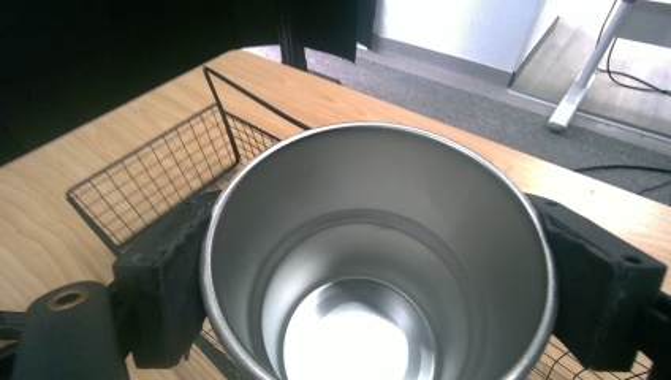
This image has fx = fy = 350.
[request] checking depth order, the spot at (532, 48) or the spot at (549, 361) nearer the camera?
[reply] spot at (549, 361)
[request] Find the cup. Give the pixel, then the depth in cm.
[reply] (377, 262), 12.3 centimetres
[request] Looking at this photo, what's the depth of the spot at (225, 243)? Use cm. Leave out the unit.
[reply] 8.0
